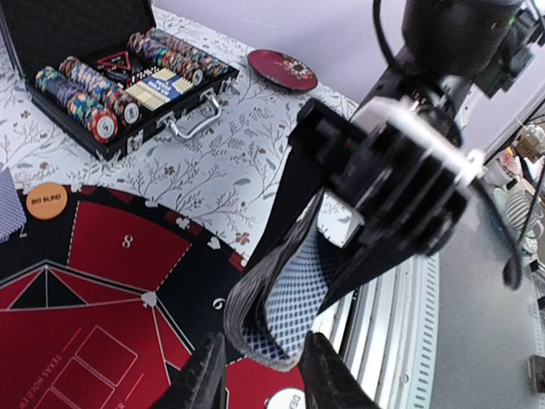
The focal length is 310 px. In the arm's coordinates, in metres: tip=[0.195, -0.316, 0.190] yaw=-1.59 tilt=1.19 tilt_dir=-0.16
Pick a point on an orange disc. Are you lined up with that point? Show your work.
Orange disc: at (47, 198)
Spot straight below the gripper: (190, 382)
Offset right in the picture ≈ -0.182 m
Offset up in the picture ≈ 0.150 m
Picture right, in the arm's axes = (cos(yaw), sin(yaw)) = (cos(-1.59), sin(-1.59)) = (-0.019, -1.000)
Picture up, in the arm's axes = (-sin(yaw), cos(yaw)) = (1.000, -0.019)
Move = offset right * picture right + offset up * picture up = -0.182 * (-0.019, -1.000) + 0.150 * (1.000, -0.019) = (0.153, 0.179) m
Goal = tip + move = (0.195, -0.316) + (0.153, 0.179) = (0.348, -0.137) m
Distance to move = sqrt(0.153^2 + 0.179^2) = 0.235 m
Lined up (within 0.02 m)? 0.235 >= 0.02, so no
